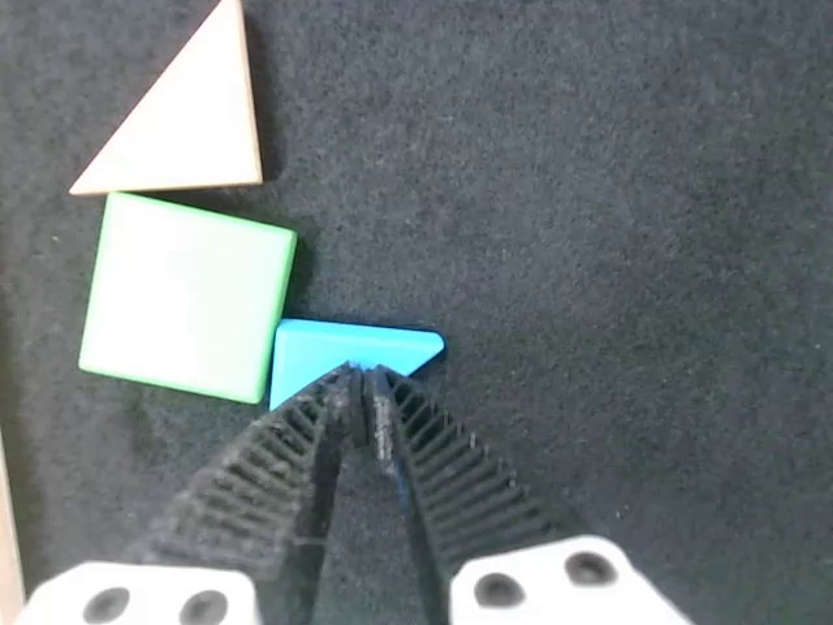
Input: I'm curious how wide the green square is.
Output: 0.037 metres
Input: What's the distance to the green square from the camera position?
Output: 0.118 metres
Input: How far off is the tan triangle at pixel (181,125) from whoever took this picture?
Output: 0.117 metres
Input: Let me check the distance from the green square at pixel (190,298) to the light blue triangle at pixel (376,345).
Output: 0.039 metres
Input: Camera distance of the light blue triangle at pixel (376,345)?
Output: 0.125 metres
